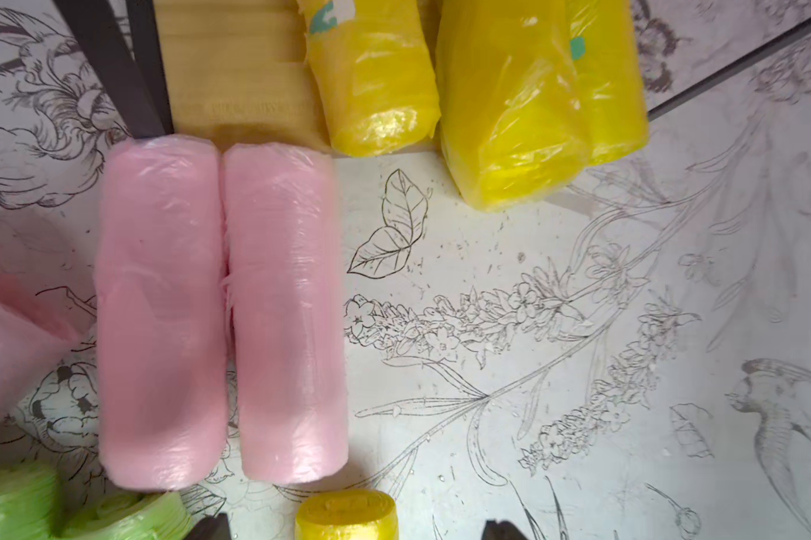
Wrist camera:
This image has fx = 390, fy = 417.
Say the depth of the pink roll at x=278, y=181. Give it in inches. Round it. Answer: Roughly 7 inches
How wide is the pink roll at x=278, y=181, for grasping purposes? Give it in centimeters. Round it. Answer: Roughly 5 centimeters
